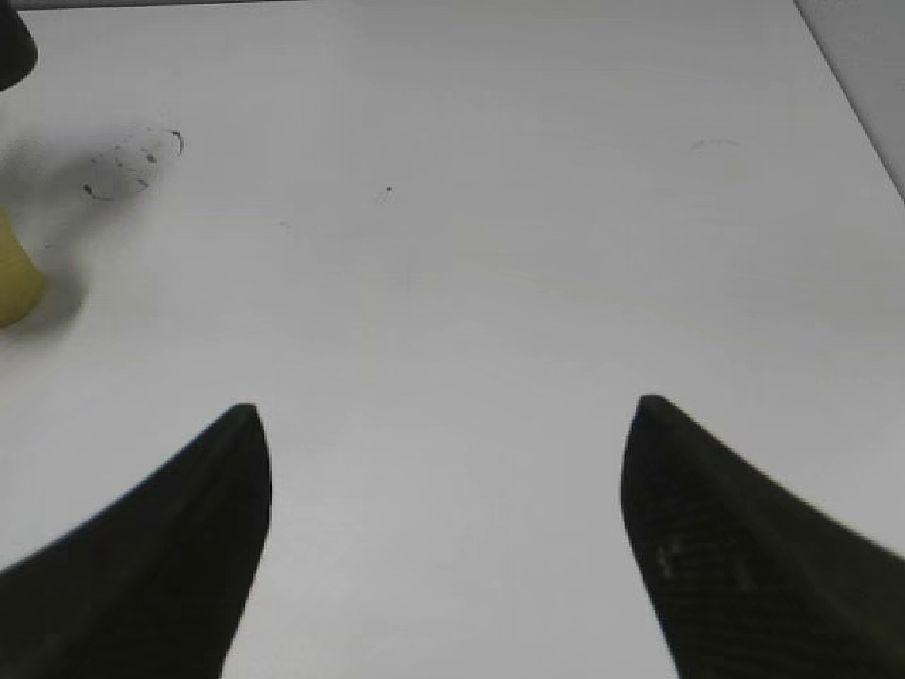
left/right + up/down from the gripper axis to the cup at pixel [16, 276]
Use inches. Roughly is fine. Left by 10 in; down by 3 in.
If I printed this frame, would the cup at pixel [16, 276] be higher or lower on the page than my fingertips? Higher.
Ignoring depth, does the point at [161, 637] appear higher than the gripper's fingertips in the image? No.
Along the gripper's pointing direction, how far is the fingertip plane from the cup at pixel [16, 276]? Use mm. 285 mm.
